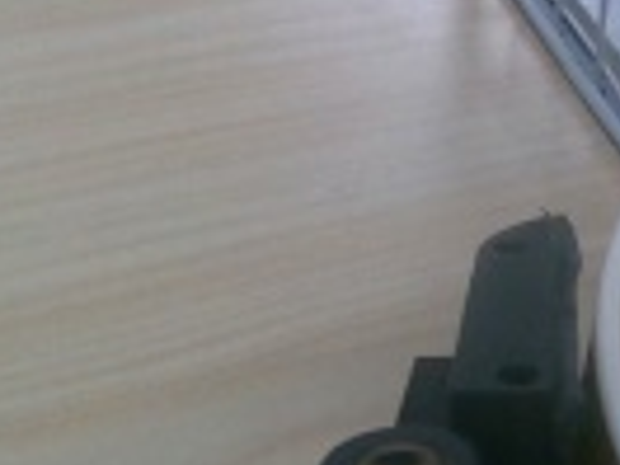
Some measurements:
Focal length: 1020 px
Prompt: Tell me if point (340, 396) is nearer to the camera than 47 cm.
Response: Yes

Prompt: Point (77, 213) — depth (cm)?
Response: Approximately 23.0 cm.

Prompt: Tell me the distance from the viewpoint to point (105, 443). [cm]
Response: Close to 18.9 cm.

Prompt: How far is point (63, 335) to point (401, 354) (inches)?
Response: Roughly 2.5 in.

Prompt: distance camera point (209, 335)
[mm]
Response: 204 mm from the camera.

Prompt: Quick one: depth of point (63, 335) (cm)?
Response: Close to 20.7 cm.

